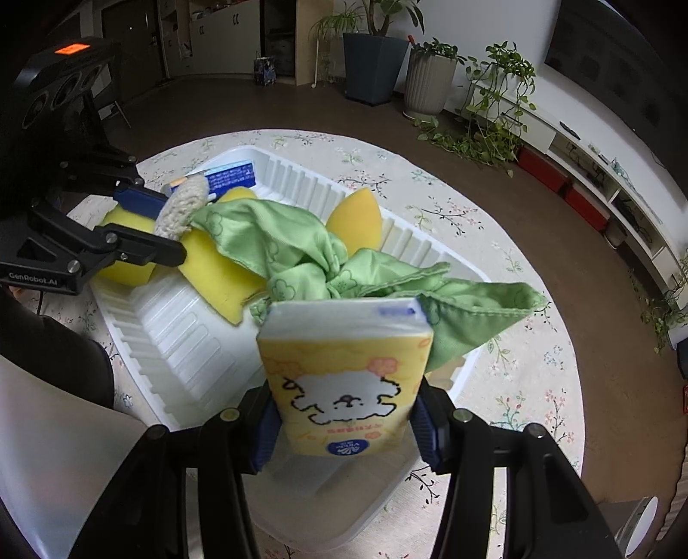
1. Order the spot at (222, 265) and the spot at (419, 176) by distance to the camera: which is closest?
The spot at (222, 265).
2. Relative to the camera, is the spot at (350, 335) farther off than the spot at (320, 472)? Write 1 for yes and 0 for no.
0
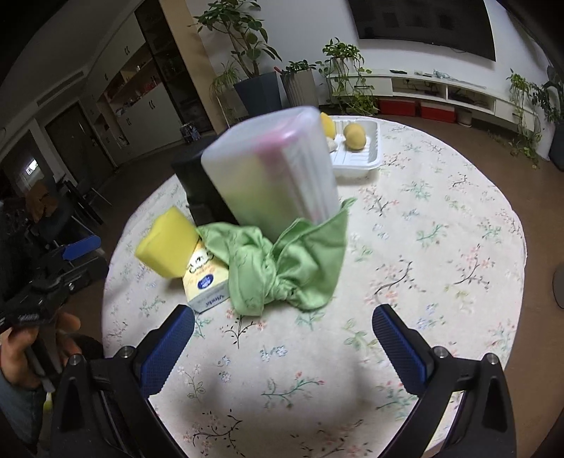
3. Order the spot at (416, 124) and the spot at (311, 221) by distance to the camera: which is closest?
The spot at (311, 221).
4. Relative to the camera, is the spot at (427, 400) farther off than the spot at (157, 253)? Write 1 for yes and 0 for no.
0
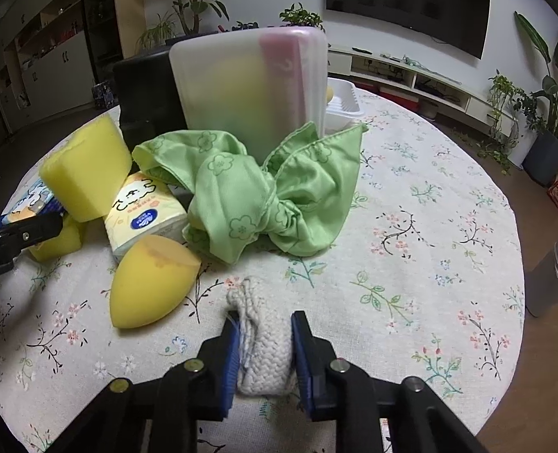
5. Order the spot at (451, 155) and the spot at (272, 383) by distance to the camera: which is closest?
The spot at (272, 383).
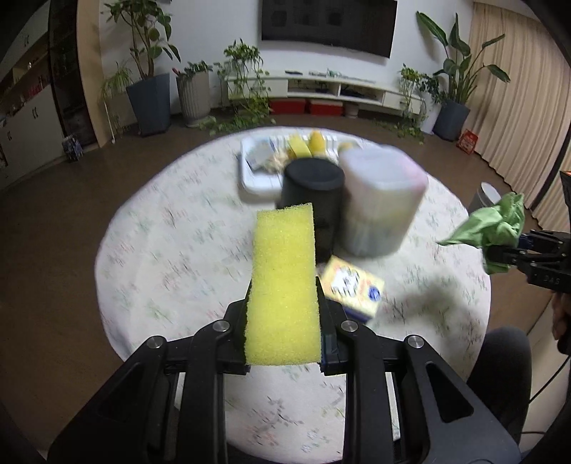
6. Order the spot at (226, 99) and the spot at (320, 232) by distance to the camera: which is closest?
The spot at (320, 232).
